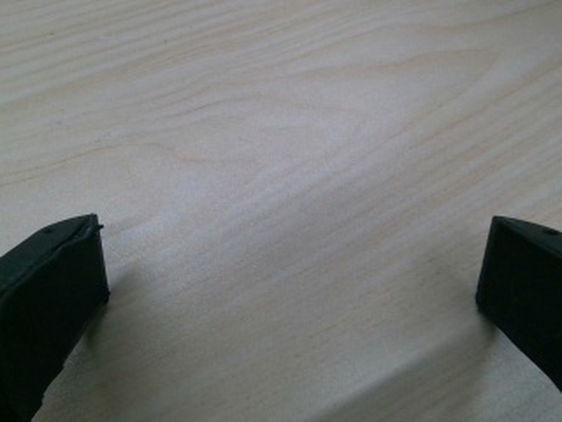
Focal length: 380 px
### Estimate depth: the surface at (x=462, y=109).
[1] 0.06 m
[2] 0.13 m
[2] 0.13 m

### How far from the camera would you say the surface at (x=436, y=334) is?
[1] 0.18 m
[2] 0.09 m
[2] 0.09 m

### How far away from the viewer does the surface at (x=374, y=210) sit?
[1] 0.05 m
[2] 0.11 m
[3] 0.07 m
[2] 0.11 m

